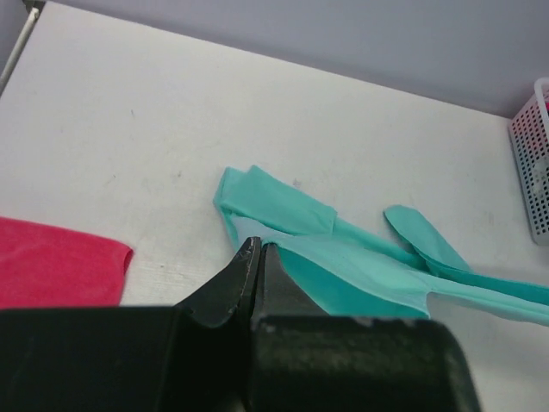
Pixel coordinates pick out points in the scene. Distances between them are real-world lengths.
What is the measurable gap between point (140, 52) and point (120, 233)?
0.334 m

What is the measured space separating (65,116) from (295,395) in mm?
620

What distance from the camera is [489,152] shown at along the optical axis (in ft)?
2.300

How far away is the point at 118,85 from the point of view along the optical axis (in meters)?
0.568

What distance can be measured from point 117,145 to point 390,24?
0.502m

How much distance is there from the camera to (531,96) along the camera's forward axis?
71.4 centimetres

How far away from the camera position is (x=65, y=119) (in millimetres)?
527

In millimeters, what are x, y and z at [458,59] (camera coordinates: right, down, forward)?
(348, -278, 640)

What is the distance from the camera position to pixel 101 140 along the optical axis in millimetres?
528

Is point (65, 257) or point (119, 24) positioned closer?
point (65, 257)

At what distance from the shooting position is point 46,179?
19.26 inches

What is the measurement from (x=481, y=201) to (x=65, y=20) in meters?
0.831

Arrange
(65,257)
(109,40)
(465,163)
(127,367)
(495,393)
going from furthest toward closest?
(465,163), (109,40), (495,393), (65,257), (127,367)

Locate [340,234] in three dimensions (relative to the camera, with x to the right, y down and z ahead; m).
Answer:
(0.107, 0.045, 0.548)

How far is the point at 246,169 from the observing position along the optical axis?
56.5 centimetres

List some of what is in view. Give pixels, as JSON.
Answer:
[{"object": "teal t-shirt", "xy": [352, 266]}]

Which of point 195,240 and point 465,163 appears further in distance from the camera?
point 465,163

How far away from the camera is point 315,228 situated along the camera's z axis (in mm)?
533
